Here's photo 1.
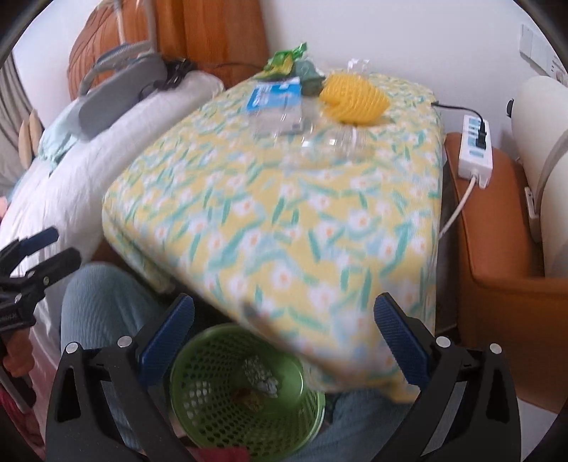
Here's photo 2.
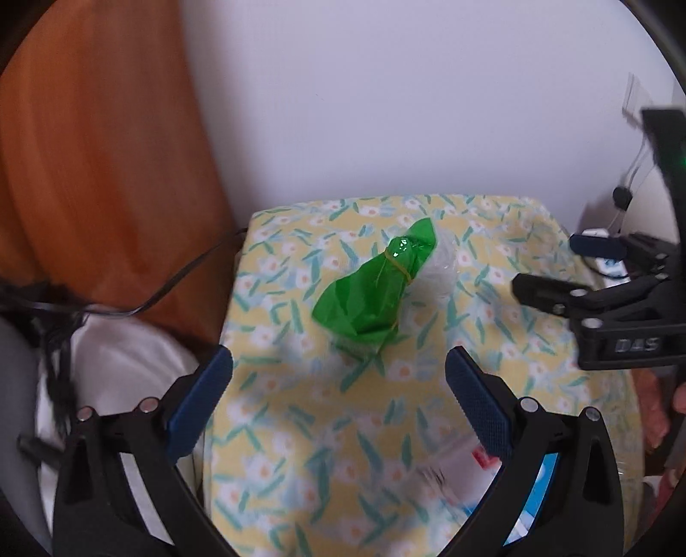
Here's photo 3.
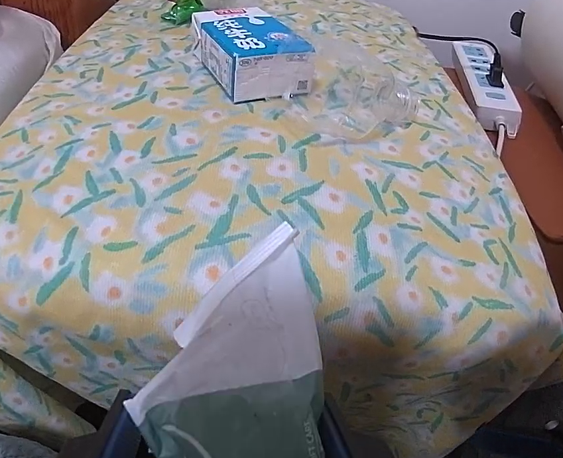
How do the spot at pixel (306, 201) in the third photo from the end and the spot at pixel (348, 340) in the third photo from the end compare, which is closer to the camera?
the spot at pixel (348, 340) in the third photo from the end

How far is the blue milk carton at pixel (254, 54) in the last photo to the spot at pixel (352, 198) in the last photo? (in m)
0.123 m

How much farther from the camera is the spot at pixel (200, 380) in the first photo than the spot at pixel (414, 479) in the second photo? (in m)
0.241 m

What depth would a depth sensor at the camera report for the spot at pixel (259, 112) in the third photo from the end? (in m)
0.220 m

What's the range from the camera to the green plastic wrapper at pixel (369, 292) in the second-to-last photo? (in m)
0.138 m

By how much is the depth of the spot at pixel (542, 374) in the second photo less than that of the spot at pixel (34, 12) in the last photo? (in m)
0.224 m

